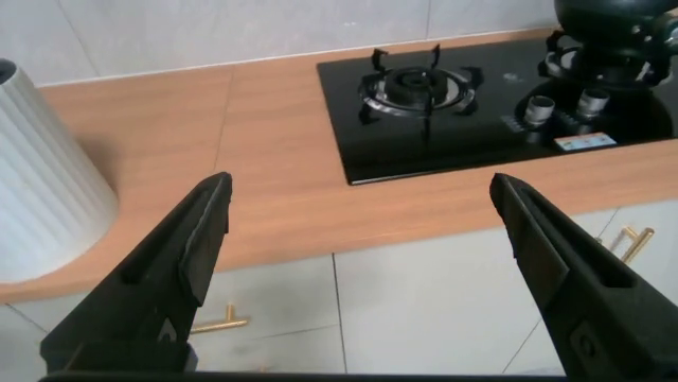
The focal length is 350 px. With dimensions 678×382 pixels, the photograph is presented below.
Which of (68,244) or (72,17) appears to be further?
(72,17)

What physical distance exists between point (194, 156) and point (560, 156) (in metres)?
0.534

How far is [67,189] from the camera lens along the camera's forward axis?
37.6 cm

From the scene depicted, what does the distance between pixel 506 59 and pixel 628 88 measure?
22.2 centimetres

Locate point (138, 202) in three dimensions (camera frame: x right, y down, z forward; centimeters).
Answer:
(-26.3, 1.7, 45.5)

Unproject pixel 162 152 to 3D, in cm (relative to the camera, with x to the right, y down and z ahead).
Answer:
(-27.4, -5.7, 53.9)

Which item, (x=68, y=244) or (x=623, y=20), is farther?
(x=623, y=20)

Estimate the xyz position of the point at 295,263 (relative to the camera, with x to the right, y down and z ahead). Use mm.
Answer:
(-49, 85, 396)

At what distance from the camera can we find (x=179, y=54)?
2.524 feet

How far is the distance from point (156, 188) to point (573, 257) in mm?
496

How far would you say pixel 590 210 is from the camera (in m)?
0.419

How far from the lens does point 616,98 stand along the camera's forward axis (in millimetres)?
586

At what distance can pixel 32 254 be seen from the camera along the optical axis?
356 millimetres

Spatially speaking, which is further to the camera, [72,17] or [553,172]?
[72,17]

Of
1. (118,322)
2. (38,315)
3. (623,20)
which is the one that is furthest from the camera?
(623,20)

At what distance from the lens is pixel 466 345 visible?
0.715m

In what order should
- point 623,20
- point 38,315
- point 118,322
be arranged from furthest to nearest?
point 623,20 > point 38,315 > point 118,322

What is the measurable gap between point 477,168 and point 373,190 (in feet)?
0.493

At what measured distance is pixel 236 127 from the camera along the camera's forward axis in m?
0.583

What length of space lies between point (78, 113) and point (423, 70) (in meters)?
0.656

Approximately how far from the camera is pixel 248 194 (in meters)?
0.455

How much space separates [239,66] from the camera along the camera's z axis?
0.784 meters

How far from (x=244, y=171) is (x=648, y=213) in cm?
53.9
